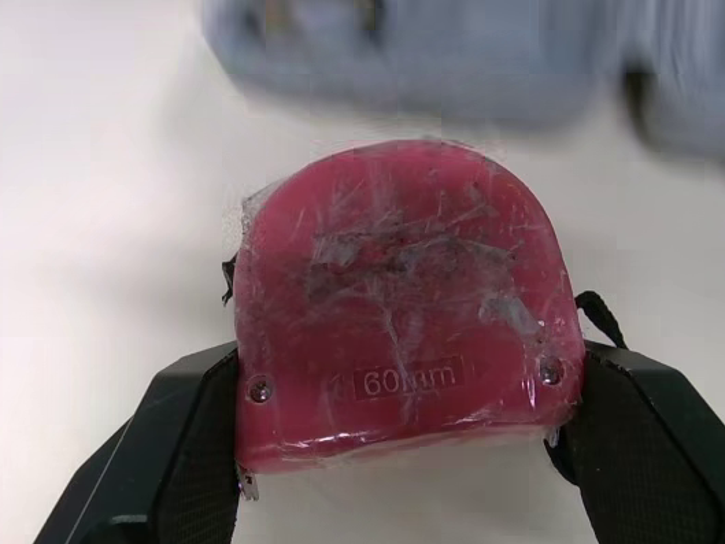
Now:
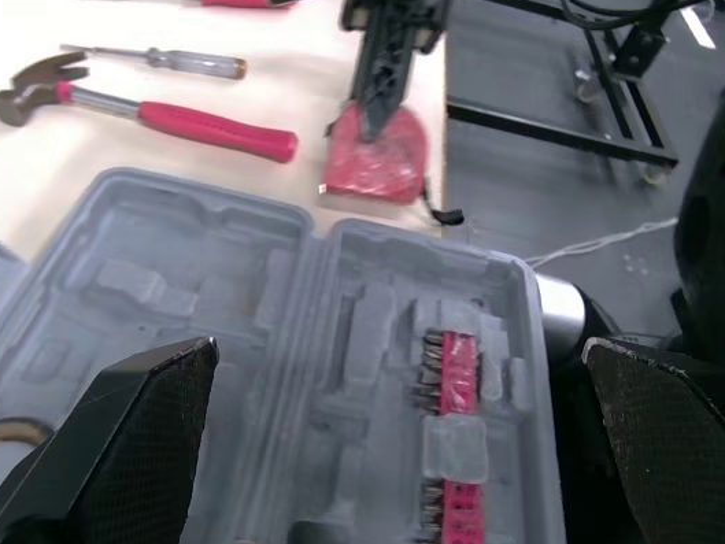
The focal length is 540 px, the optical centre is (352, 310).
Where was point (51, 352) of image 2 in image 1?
out of view
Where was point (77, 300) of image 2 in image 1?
out of view
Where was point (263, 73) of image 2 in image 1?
out of view
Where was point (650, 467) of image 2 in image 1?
on the gripper
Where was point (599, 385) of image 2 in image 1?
on the gripper
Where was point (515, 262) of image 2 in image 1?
out of view
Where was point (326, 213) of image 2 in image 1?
out of view
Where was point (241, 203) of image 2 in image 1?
out of view
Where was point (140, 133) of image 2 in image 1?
out of view
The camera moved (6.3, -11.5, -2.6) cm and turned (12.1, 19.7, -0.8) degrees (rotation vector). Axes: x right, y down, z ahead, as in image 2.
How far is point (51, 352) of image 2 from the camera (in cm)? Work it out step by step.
Same point in image 1: out of view, so can't triangulate
Depth ≈ 23.6 cm
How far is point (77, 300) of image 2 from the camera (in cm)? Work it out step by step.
Same point in image 1: out of view, so can't triangulate
Depth ≈ 25.4 cm
